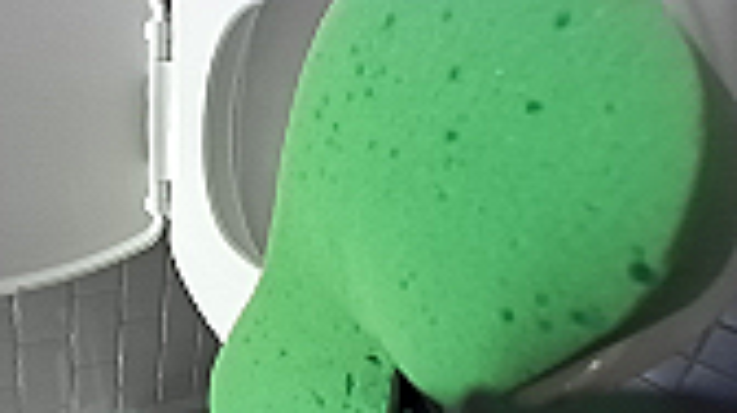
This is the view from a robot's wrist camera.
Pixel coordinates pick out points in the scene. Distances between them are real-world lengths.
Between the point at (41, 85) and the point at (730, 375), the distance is 801 millimetres.
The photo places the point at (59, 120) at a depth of 386 millimetres.
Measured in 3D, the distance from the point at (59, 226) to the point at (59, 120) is 108 millimetres.
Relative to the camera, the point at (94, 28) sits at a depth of 383 millimetres.
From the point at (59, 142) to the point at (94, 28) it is 121 millimetres.
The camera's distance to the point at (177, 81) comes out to 374 millimetres.
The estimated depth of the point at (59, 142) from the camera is 388 millimetres.
